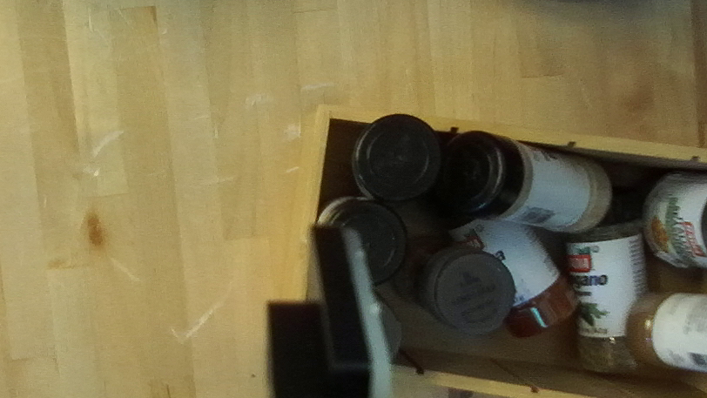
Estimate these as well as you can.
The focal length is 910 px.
Distance between the spot at pixel (107, 167) and the spot at pixel (292, 73) please
In mm, please. A rough figure will do.
130 mm
Report the point-to-point distance between the spot at pixel (92, 246) and the spot at pixel (251, 299). In mm, please. A rough figure will do.
105 mm
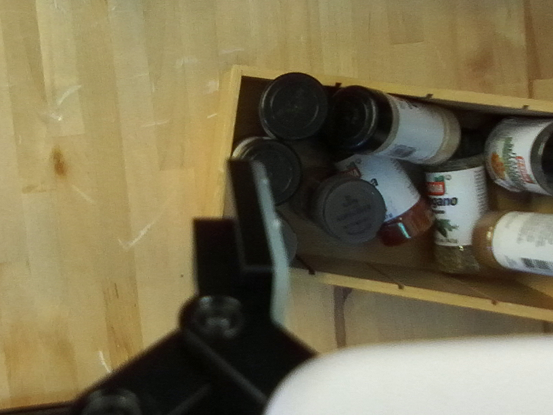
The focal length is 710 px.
Distance between the spot at pixel (208, 248) and the spot at pixel (173, 357) please
In mm, please. A rough figure will do.
34 mm
Report the point-to-point distance between the spot at pixel (399, 231) and the spot at pixel (384, 165). In mm, please. A rough figure will do.
62 mm
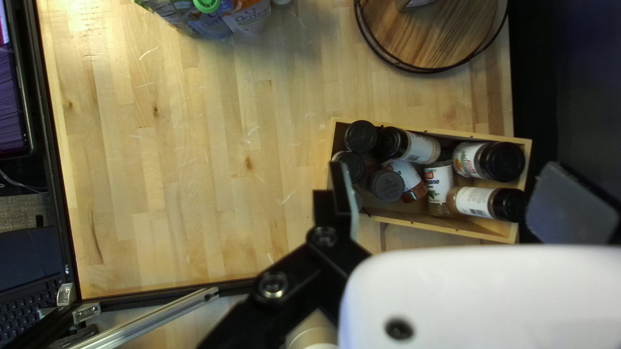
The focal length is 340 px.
Distance between the spice box at pixel (447, 228) and the spice jars at pixel (475, 202) please
In mm, please. A rough figure will do.
54 mm
Report the point-to-point distance between the spot at pixel (591, 161) and the spot at pixel (602, 321). In mm, please. A rough figure will do.
731 mm
